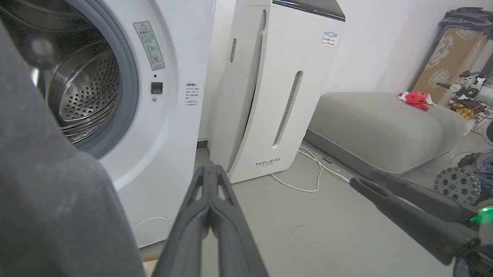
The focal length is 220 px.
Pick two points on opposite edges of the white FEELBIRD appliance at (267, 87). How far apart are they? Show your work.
True span: about 39.5 cm
Opposite edges: (222, 78), (318, 98)
Span in pixels = sqrt((318 - 222)^2 + (98 - 78)^2) = 98 px
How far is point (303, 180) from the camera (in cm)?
110.3
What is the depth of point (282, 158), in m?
1.048
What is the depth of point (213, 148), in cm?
105.3
